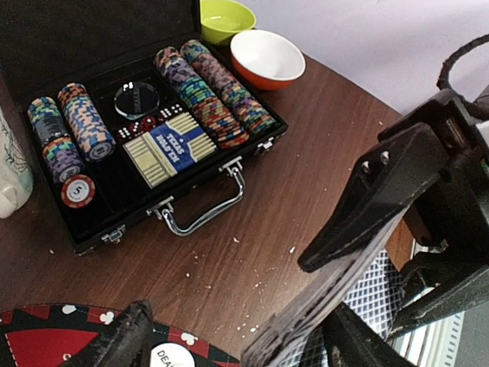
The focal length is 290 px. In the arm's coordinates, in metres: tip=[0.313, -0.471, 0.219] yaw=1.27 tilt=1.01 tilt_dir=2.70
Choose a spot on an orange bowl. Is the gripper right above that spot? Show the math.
Orange bowl: at (269, 61)
Going straight down, the gripper lands at: (195, 324)
Gap right in the image ≈ 0.087 m
Gap up in the image ≈ 0.377 m
Image right, in the arm's axes = (cos(yaw), sin(yaw)) = (cos(1.27), sin(1.27)) = (0.296, 0.955)
Image up, in the arm's axes = (-sin(yaw), cos(yaw)) = (-0.955, 0.296)
Move = gap right · image right + gap up · image up = 0.087 · (0.296, 0.955) + 0.377 · (-0.955, 0.296) = (-0.334, 0.195) m
Target = tip + move = (0.313, -0.471) + (-0.334, 0.195) = (-0.021, -0.276) m
Distance to move = √((-0.334)² + 0.195²) = 0.387 m
Lined up (within 0.02 m)? 0.387 ≥ 0.02, so no
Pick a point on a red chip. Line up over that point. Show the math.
Red chip: at (79, 189)
Going straight down, the gripper lands at: (195, 324)
Gap right in the image ≈ -0.135 m
Gap up in the image ≈ 0.122 m
Image right, in the arm's axes = (cos(yaw), sin(yaw)) = (cos(1.27), sin(1.27)) = (0.296, 0.955)
Image up, in the arm's axes = (-sin(yaw), cos(yaw)) = (-0.955, 0.296)
Move = gap right · image right + gap up · image up = -0.135 · (0.296, 0.955) + 0.122 · (-0.955, 0.296) = (-0.156, -0.093) m
Target = tip + move = (0.313, -0.471) + (-0.156, -0.093) = (0.157, -0.564) m
Distance to move = √((-0.156)² + (-0.093)²) = 0.182 m
Already lined up (within 0.02 m)? 0.182 ≥ 0.02, so no
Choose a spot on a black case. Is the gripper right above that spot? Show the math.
Black case: at (86, 18)
Going straight down, the gripper lands at: (195, 324)
Gap right in the image ≈ -0.178 m
Gap up in the image ≈ 0.313 m
Image right, in the arm's axes = (cos(yaw), sin(yaw)) = (cos(1.27), sin(1.27)) = (0.296, 0.955)
Image up, in the arm's axes = (-sin(yaw), cos(yaw)) = (-0.955, 0.296)
Move = gap right · image right + gap up · image up = -0.178 · (0.296, 0.955) + 0.313 · (-0.955, 0.296) = (-0.352, -0.077) m
Target = tip + move = (0.313, -0.471) + (-0.352, -0.077) = (-0.039, -0.548) m
Distance to move = √((-0.352)² + (-0.077)²) = 0.360 m
Lined up (within 0.02 m)? 0.360 ≥ 0.02, so no
